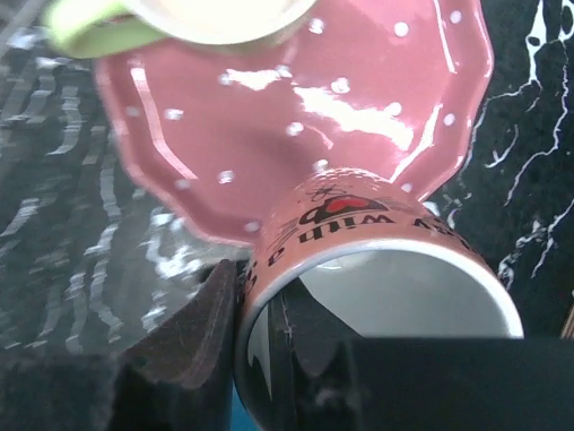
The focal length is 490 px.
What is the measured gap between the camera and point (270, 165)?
269 millimetres

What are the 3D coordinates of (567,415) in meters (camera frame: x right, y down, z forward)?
(0.018, 0.013, 0.033)

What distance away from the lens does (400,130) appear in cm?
26.7

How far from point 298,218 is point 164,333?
53mm

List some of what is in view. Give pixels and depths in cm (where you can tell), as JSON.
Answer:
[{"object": "small salmon cup", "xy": [368, 258]}, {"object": "pink dotted plate", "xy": [313, 120], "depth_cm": 26.4}]

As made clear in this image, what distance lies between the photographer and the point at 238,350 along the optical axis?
110 mm

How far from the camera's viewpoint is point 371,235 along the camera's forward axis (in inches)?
4.25

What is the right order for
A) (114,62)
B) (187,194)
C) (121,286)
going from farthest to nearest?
(121,286), (187,194), (114,62)

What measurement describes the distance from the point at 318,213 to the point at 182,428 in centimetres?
8.0

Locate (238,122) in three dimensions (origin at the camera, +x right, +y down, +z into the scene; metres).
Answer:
(-0.026, -0.050, 0.263)

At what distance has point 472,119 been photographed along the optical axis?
0.255 m

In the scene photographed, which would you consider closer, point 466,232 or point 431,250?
point 431,250

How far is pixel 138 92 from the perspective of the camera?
25.4cm

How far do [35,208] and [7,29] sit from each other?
100 millimetres

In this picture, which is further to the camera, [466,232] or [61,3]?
[466,232]

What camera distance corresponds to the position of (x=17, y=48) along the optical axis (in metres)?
0.258

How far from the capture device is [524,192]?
28.9cm

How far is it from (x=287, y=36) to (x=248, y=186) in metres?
0.082
